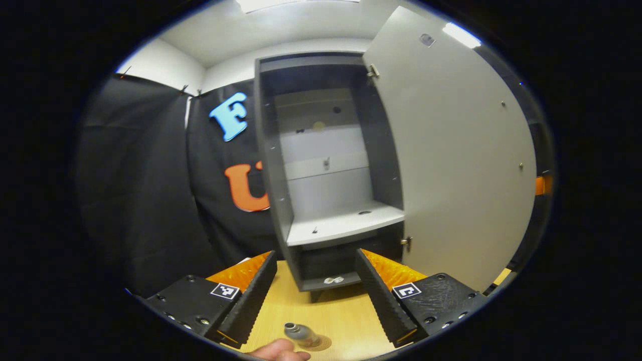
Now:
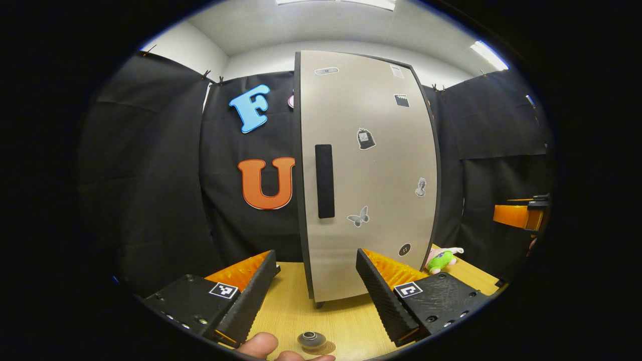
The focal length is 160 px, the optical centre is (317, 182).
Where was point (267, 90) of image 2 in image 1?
[243, 97]
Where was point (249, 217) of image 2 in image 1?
[241, 220]
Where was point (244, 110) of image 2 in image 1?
[224, 119]
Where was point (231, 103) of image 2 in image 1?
[212, 114]
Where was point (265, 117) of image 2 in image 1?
[244, 123]
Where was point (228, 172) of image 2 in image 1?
[217, 179]
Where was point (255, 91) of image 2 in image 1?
[232, 99]
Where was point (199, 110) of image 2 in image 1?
[182, 124]
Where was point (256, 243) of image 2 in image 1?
[252, 244]
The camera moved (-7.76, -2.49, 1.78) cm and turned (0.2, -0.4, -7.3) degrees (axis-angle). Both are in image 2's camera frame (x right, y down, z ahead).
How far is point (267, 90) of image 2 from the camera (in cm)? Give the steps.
Same point in image 1: (243, 97)
Lens distortion: too large to triangulate
Depth ~ 79.0 cm
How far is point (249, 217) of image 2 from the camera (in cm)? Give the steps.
Same point in image 1: (241, 220)
Lens distortion: too large to triangulate
Depth ~ 77.9 cm
